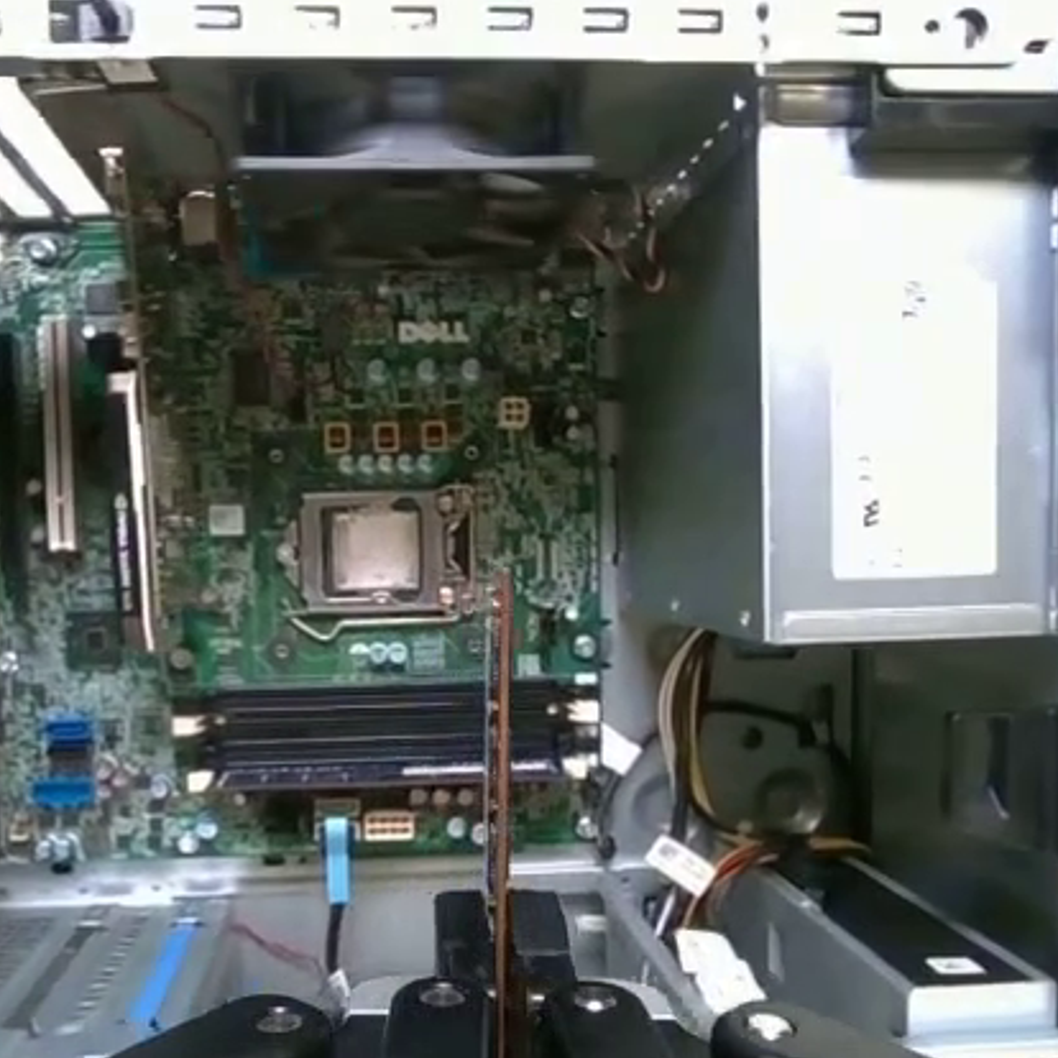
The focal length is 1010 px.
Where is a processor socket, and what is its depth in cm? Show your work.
Pixel: (387, 550)
Endpoints: (300, 555), (471, 549)
Span in the image = sqrt((471 - 300)^2 + (555 - 549)^2) = 171 px
Real span ≈ 6.6 cm
Depth = focal length * real span / span in the image = 1010 * 6.6 / 171 = 39.0 cm
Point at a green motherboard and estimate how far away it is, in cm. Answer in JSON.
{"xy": [374, 440], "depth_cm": 38.3}
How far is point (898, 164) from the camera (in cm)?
24.9
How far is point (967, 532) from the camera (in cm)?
25.6
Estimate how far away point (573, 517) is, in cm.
39.5
